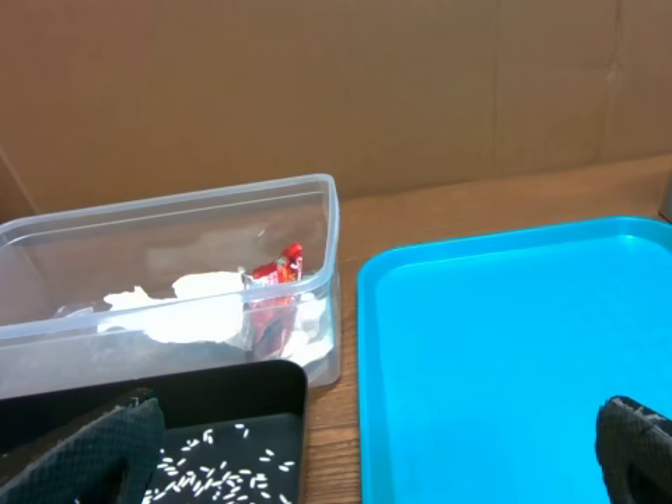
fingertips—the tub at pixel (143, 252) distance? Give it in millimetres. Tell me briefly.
The tub at pixel (143, 252) is 417 mm away.
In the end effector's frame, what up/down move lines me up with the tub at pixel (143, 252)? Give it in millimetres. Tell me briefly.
Shift 121 mm down.
